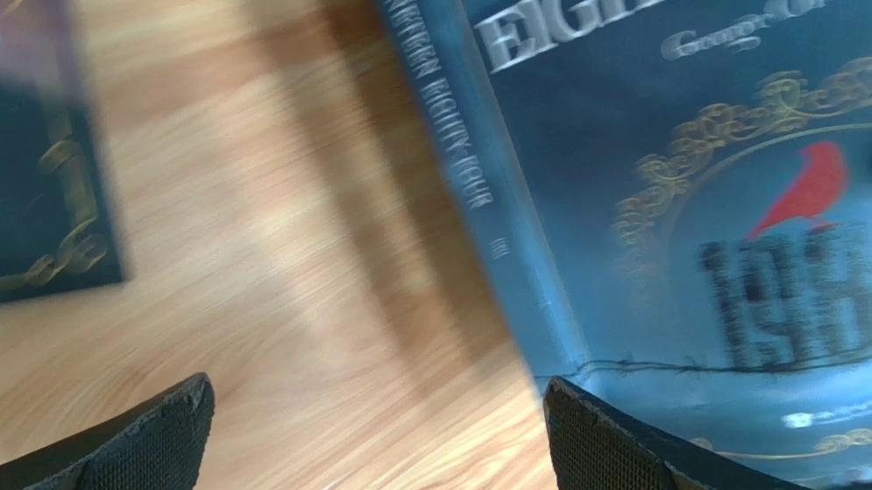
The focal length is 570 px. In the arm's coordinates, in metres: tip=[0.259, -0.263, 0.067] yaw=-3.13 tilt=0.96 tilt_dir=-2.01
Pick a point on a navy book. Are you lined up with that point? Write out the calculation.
Navy book: pixel (669, 134)
Spot straight below the gripper: (285, 366)
Offset right in the image: about 0.082 m
Offset up in the image: about 0.073 m
Image right, in the arm's axes = (cos(yaw), sin(yaw)) = (cos(-3.13), sin(-3.13)) = (-1.000, -0.012)
Image up, in the arm's axes = (-sin(yaw), cos(yaw)) = (0.012, -1.000)
Move = offset right * image right + offset up * image up = 0.082 * (-1.000, -0.012) + 0.073 * (0.012, -1.000) = (-0.081, -0.074) m
Goal = tip + move = (0.259, -0.263) + (-0.081, -0.074) = (0.178, -0.337) m
Distance to move = sqrt((-0.081)^2 + (-0.074)^2) = 0.110 m
Lined up (within 0.02 m)? 0.110 >= 0.02, so no
